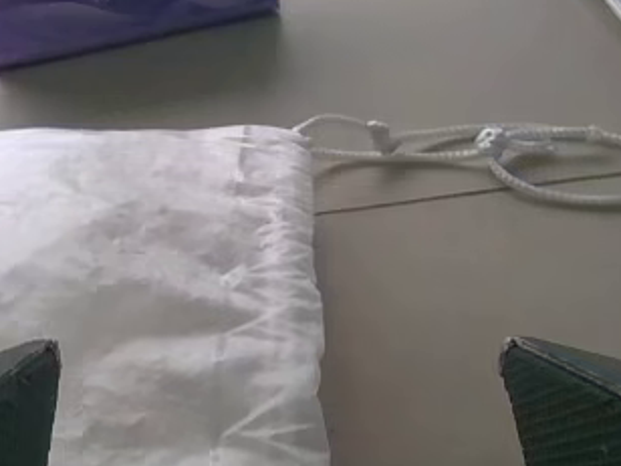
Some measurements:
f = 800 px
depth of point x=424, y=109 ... 9.9 inches
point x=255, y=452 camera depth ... 5.7 inches
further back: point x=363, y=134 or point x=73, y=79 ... point x=73, y=79
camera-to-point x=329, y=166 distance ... 9.2 inches
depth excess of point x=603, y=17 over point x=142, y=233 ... 3.8 inches
